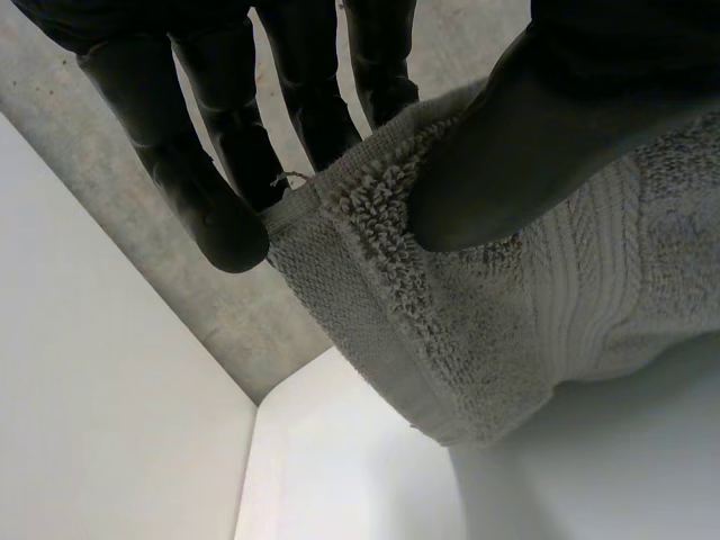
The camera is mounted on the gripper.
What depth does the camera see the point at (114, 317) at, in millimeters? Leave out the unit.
544

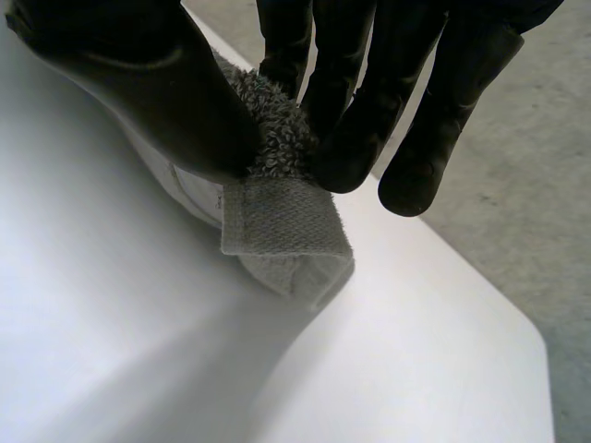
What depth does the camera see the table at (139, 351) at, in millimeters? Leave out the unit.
250

